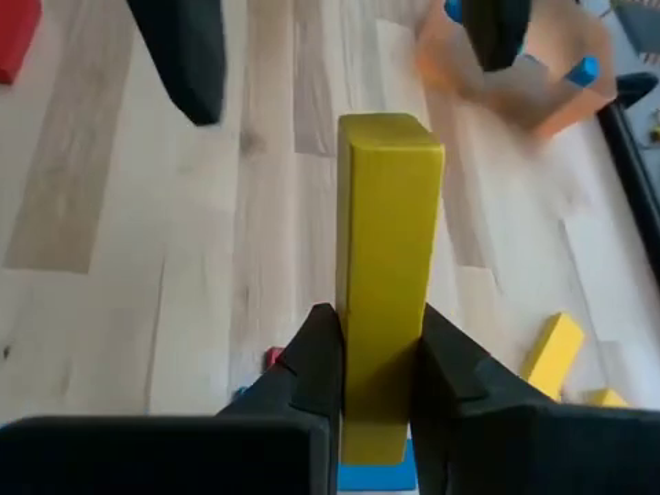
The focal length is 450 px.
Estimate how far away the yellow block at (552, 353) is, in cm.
33.8
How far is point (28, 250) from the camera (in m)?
0.266
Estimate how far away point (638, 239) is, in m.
0.447
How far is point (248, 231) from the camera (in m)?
0.316
